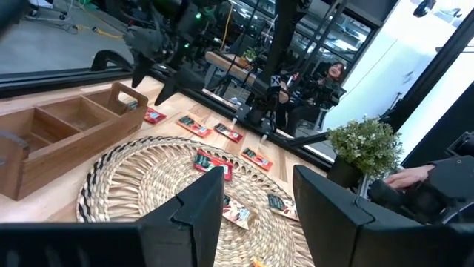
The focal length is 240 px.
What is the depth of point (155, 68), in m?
0.781
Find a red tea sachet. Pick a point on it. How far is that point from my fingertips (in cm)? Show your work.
Where the fingertips would meet: at (260, 178), depth ≈ 11.0 cm
Red tea sachet: at (187, 122), depth ≈ 58.4 cm
Ahead = object depth - fingertip depth = 58.4 - 11.0 = 47.4 cm
Right of the fingertips ≈ -13.5 cm
Down from the fingertips ≈ -5.3 cm
Total distance = √(ahead² + right² + down²) = √(47.4² + (-13.5)² + (-5.3)²) = 49.6 cm
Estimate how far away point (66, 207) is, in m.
0.252
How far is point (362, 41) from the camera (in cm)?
365.2
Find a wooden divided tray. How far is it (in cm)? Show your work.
Position in the image: (55, 133)
Opposite edges: (48, 102), (83, 161)
Span in pixels = √((83 - 48)² + (161 - 102)²) = 69 px
Real span ≈ 8.9 cm
Distance from the camera = focal length × real span / span in pixels = 240 × 8.9 / 69 = 31.0 cm
